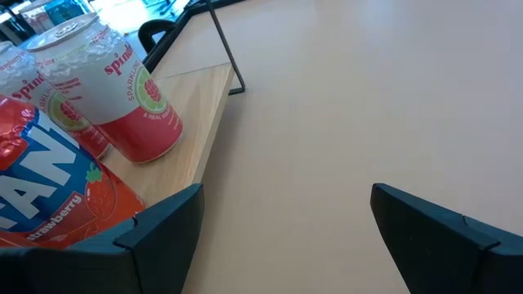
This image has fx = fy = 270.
further back: the Spindrift can seen at [87, 60] or the red strawberry soda can seen at [66, 199]: The Spindrift can.
the Spindrift can seen at [87, 60] breadth: 6 centimetres.
